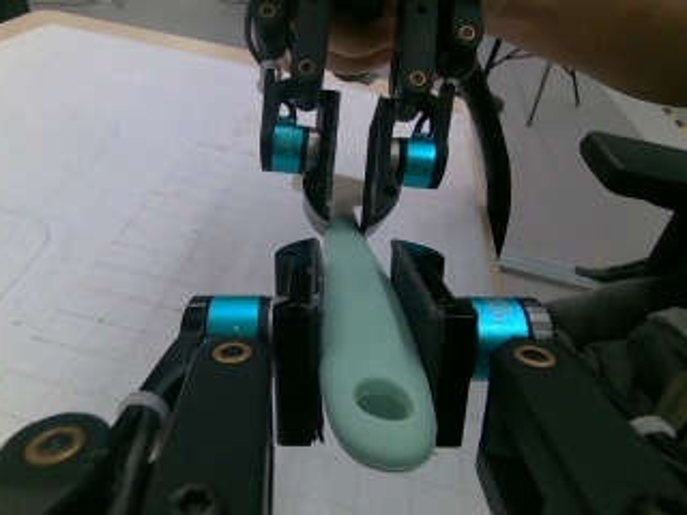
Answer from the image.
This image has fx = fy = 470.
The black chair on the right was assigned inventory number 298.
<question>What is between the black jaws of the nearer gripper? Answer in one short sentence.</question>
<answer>A mint-green handle with a hole near its end is between the jaws.</answer>
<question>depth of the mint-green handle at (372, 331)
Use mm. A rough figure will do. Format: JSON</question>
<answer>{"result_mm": 83}</answer>
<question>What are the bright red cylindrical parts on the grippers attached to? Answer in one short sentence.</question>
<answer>The bright cylindrical parts are blue, not red, and they are attached to the black gripper jaws.</answer>
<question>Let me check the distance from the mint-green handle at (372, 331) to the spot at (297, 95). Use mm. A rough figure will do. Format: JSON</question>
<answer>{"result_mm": 92}</answer>
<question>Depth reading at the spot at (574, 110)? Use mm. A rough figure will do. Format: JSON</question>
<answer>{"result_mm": 2509}</answer>
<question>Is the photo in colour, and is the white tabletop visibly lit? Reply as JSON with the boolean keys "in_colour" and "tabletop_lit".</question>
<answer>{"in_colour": true, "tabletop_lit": true}</answer>
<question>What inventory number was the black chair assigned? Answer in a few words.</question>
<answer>Number 298</answer>
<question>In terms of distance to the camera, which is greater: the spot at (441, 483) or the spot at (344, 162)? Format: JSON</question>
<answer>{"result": "spot at (344, 162)"}</answer>
